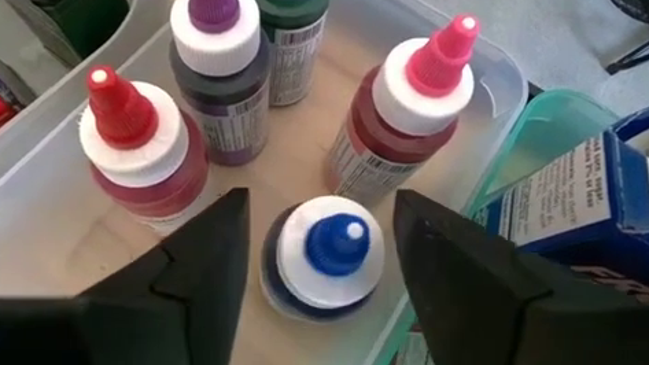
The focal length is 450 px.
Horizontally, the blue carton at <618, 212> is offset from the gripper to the right.
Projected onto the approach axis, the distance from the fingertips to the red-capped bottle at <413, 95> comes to 2.7 cm.
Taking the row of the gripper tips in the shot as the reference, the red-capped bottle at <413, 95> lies above it.
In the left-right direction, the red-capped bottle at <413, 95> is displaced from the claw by 2.6 cm right.
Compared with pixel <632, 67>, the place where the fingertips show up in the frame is lower.
